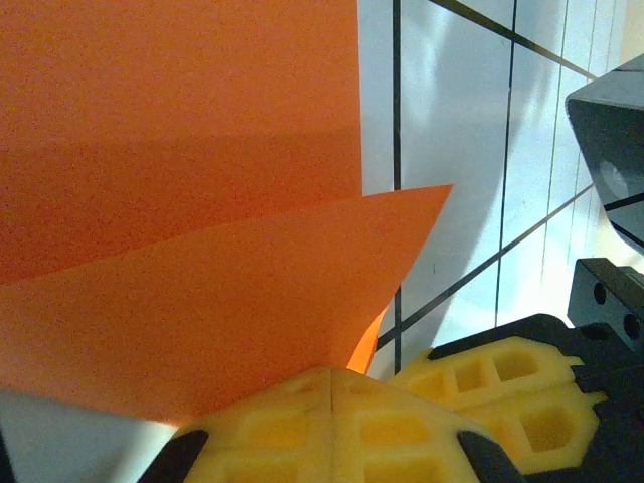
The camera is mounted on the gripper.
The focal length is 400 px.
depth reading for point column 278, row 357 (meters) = 0.077
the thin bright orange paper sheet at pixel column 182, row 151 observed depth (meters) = 0.064
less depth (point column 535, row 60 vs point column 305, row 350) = point column 305, row 350
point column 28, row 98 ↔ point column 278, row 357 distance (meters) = 0.056
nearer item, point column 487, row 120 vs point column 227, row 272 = point column 227, row 272
